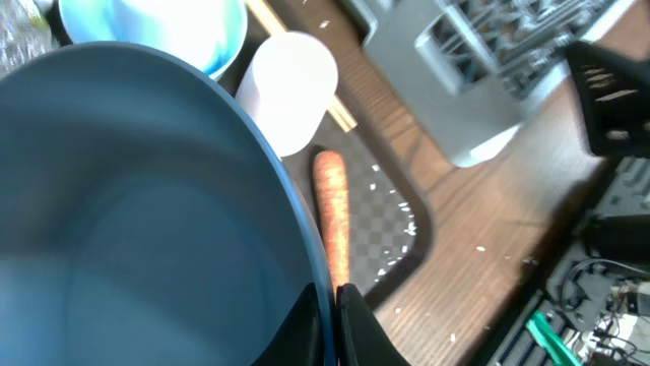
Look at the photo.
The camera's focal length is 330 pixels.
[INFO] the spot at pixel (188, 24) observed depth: 22.0 cm
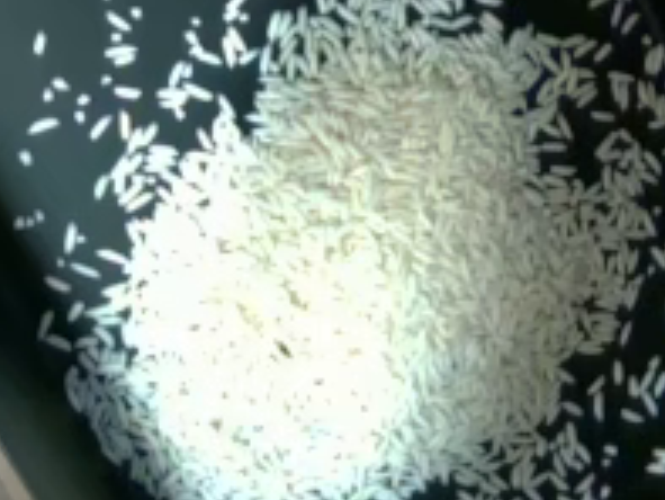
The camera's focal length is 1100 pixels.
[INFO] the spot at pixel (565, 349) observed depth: 27.5 cm
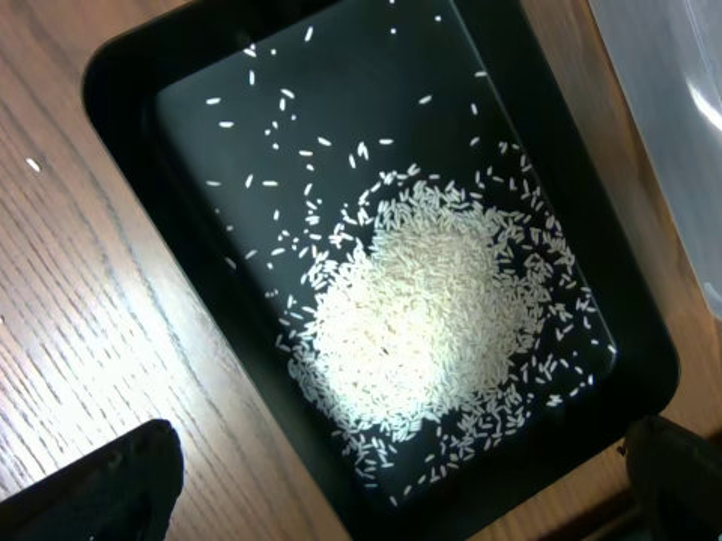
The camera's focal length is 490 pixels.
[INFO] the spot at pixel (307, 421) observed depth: 25.6 cm
